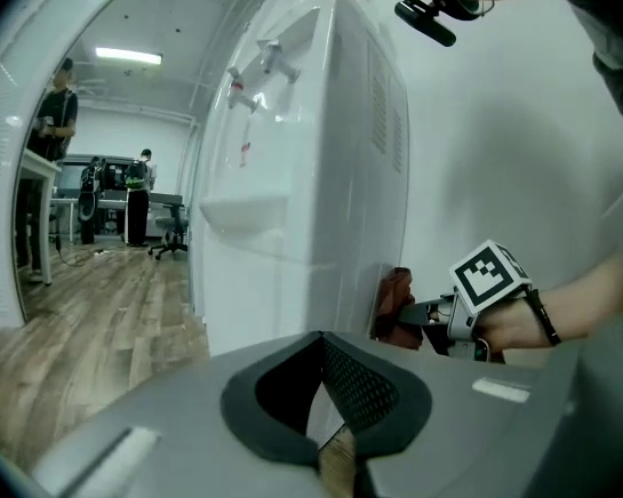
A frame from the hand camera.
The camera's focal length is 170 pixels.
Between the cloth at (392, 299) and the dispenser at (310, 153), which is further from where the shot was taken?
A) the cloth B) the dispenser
A

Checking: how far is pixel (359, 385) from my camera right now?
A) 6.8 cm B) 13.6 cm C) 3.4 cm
A

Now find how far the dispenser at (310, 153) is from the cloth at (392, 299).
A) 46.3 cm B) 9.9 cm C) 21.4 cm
C

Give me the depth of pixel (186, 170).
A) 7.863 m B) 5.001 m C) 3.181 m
C

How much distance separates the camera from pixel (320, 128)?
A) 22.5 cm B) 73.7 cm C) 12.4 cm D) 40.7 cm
C

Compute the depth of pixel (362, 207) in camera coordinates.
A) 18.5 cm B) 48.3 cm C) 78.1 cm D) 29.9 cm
A

